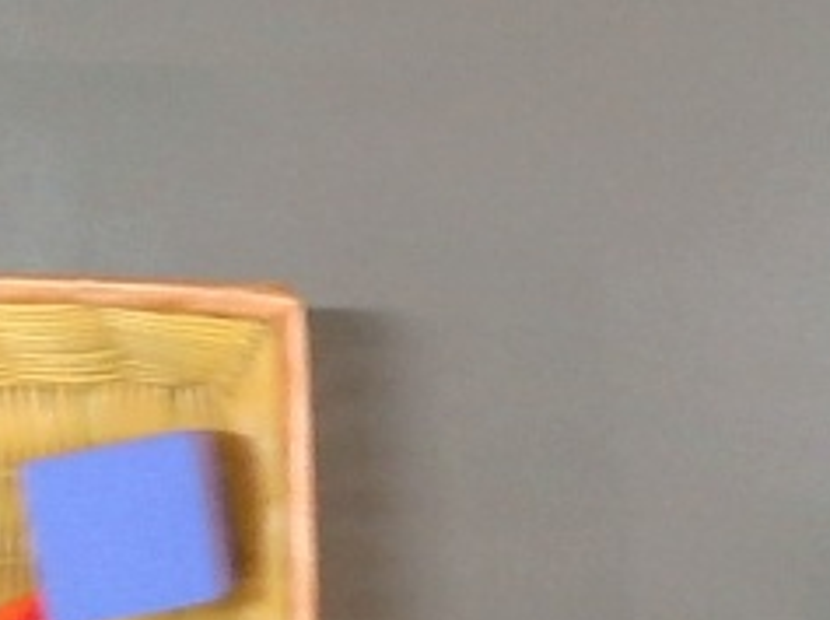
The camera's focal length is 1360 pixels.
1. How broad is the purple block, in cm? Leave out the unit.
6.6
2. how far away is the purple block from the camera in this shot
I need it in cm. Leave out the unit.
47.4
